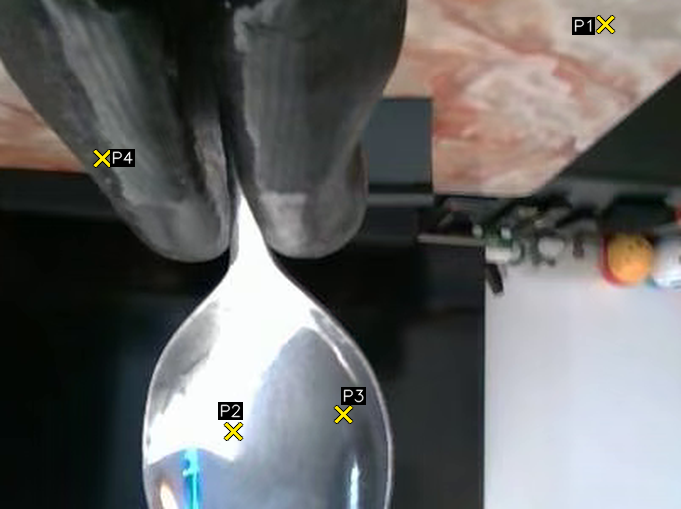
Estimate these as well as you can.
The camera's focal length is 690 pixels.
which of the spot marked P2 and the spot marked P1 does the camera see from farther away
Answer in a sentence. The spot marked P1 lies farther out.
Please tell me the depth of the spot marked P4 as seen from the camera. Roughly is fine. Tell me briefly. Somewhere near 3 in.
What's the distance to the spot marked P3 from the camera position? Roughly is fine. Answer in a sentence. It's roughly 4 in from the lens.
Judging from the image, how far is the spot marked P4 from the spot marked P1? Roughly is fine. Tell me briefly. Around 16 in.
